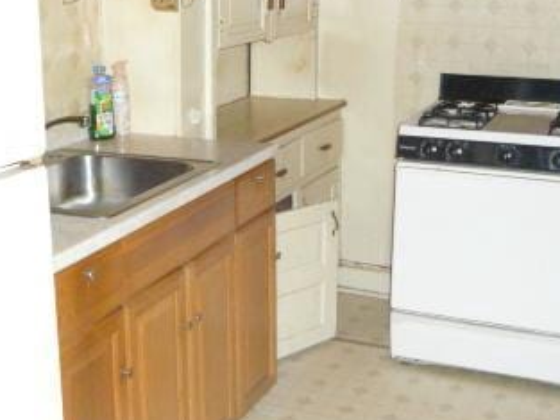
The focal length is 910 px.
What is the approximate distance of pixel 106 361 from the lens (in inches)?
83.7

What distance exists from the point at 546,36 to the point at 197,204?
190cm

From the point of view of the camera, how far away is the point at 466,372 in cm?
340

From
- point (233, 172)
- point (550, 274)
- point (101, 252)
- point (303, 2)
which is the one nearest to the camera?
point (101, 252)

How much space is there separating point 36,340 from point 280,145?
1.80 meters

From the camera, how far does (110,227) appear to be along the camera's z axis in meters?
2.05

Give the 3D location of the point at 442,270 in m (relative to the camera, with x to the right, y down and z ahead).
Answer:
(0.59, 0.22, 3.30)

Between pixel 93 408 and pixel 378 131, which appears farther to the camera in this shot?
pixel 378 131

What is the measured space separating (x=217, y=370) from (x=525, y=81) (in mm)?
1807

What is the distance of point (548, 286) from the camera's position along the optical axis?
3162 mm

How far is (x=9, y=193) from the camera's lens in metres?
1.53

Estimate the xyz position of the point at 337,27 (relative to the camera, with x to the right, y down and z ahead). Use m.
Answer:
(0.25, -0.80, 3.98)

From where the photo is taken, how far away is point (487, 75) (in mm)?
3762

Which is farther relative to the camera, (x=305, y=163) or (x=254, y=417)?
(x=305, y=163)

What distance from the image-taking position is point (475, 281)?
3265 mm

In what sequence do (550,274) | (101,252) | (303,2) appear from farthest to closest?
(303,2)
(550,274)
(101,252)

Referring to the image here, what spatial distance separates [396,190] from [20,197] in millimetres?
1979

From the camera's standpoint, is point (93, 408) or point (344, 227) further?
point (344, 227)

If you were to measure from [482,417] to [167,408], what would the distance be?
46.7 inches

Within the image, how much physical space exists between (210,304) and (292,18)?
1484 mm

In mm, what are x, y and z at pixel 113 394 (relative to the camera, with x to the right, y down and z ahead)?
(-395, 437, 2165)

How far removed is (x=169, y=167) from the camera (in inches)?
104

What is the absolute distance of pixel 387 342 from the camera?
3.65m
